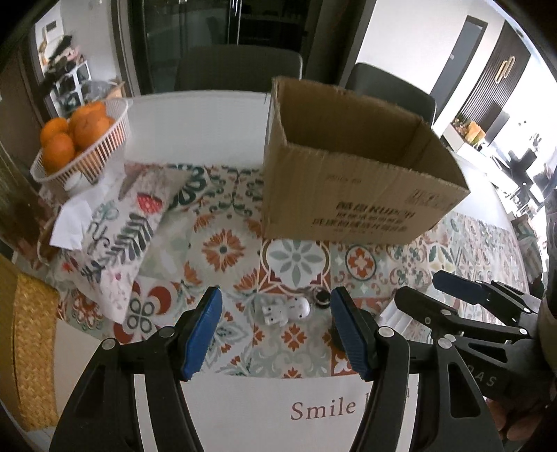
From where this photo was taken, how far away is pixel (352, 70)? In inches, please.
21.3in
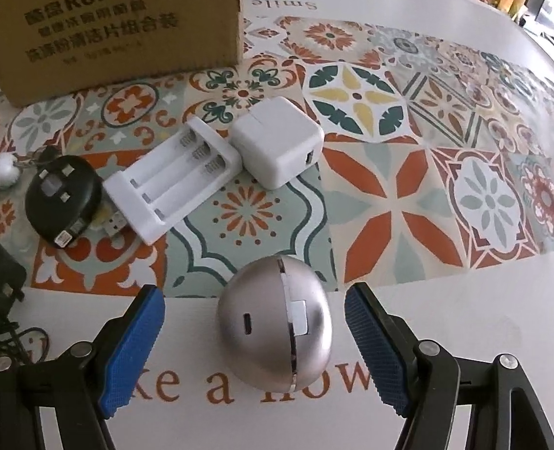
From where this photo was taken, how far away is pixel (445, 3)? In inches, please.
14.9in
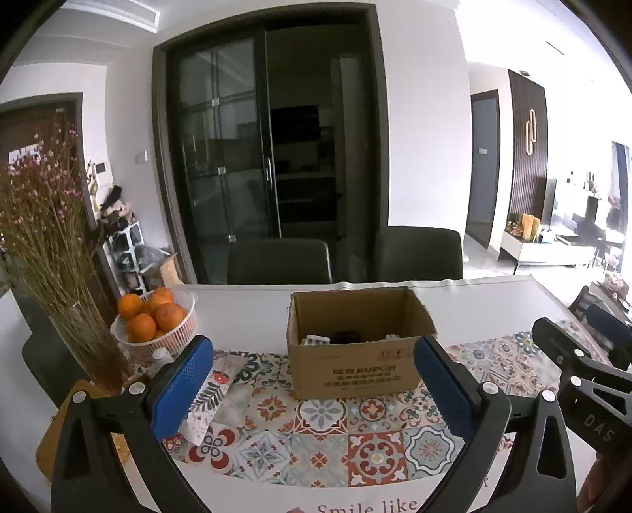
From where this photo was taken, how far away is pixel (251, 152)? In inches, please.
56.6in
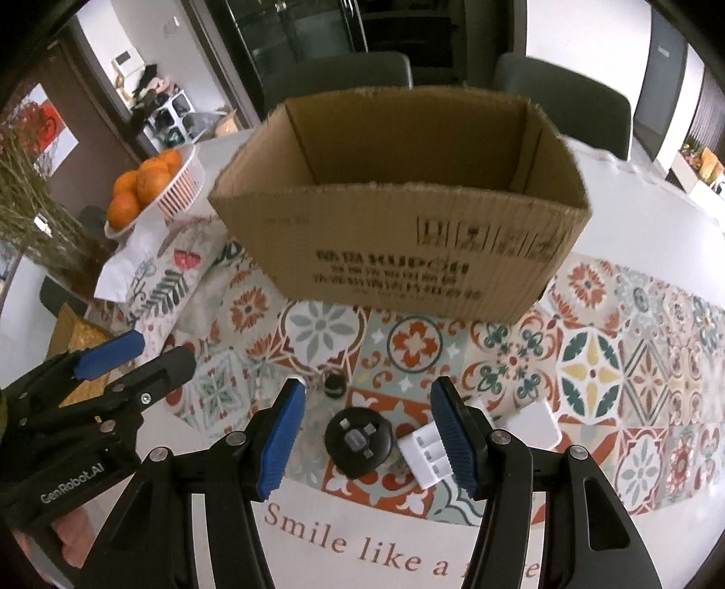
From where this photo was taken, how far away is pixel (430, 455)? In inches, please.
7.7in
